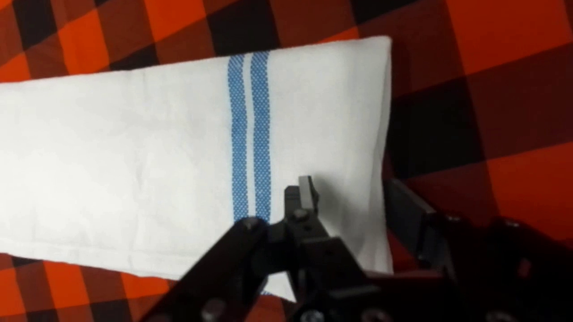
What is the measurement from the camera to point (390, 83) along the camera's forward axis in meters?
0.160

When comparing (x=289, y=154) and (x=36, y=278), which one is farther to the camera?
(x=36, y=278)

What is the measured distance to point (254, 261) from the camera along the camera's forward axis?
0.109 m

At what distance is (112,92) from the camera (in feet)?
0.734

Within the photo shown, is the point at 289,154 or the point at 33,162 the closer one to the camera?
the point at 289,154

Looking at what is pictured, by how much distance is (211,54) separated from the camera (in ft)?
0.649

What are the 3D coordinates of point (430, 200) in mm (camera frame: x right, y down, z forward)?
(72, 19, 165)

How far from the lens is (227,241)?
10.8 centimetres

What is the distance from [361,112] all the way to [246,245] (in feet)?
0.296

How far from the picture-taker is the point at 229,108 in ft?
0.633

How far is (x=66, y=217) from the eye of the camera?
0.251 meters

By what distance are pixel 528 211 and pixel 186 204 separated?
186 millimetres

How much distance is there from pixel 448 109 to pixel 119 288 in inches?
9.94

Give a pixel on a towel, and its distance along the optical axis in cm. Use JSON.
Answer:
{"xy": [179, 147], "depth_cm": 20.9}

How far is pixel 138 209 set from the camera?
0.225 m

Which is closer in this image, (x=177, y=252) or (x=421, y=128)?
(x=421, y=128)

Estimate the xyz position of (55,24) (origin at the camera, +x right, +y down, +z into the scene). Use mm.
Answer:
(-168, -100, 238)

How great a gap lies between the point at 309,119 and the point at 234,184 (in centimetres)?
6.2
